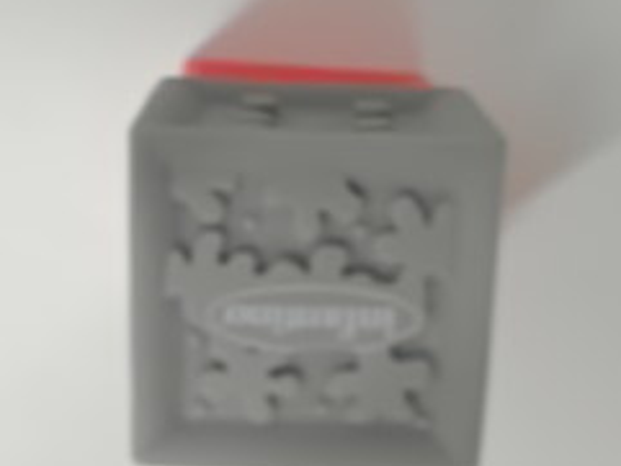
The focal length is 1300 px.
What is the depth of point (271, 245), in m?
0.197
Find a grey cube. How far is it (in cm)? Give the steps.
Location: (315, 225)
Edges: (131, 269), (492, 285)
Size in pixels = √((492 - 131)² + (285 - 269)²) = 361 px
True size ≈ 5.4 cm
Distance from the camera = focal length · true size / size in pixels = 1300 · 5.4 / 361 = 19.4 cm
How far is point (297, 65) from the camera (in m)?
0.290
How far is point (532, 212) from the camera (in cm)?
30.0
